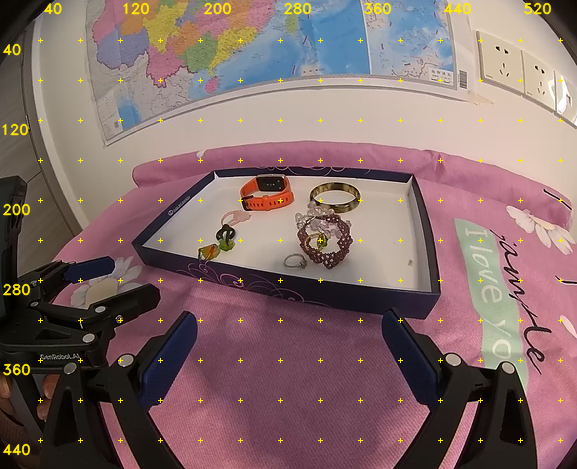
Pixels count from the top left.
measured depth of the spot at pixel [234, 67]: 31 centimetres.
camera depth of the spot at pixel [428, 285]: 14 centimetres.
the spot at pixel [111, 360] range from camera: 13 centimetres.
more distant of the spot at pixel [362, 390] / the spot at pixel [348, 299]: The spot at pixel [348, 299].
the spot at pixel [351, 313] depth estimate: 15 centimetres.
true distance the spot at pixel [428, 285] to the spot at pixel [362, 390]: 9 centimetres.
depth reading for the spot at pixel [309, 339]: 14 centimetres.
